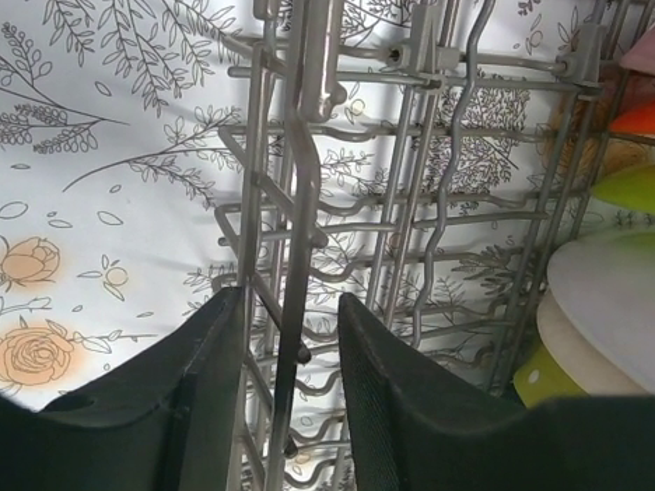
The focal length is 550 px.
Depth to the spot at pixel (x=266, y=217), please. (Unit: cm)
20.9

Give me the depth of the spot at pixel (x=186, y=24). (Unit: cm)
16.9

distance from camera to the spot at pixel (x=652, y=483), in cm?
3.2

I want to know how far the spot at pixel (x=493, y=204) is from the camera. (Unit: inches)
10.0

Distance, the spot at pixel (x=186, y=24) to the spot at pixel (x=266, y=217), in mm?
75

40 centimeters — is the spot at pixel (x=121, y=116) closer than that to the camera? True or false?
true

